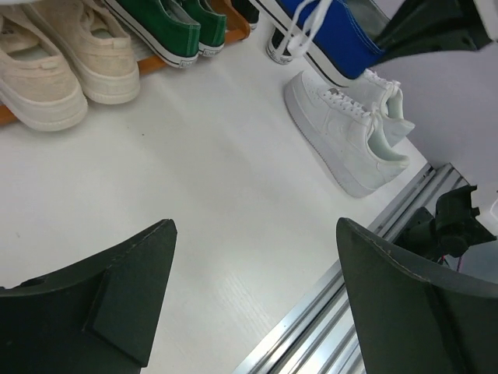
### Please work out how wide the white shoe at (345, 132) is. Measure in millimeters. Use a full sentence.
The breadth of the white shoe at (345, 132) is about 113 millimeters.

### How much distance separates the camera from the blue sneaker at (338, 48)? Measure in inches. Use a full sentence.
The camera is separated from the blue sneaker at (338, 48) by 12.2 inches.

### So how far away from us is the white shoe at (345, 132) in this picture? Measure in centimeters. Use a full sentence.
The camera sees the white shoe at (345, 132) at a depth of 53.4 centimeters.

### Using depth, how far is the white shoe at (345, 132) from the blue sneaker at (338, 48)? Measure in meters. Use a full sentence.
From the white shoe at (345, 132) to the blue sneaker at (338, 48) it is 0.241 meters.

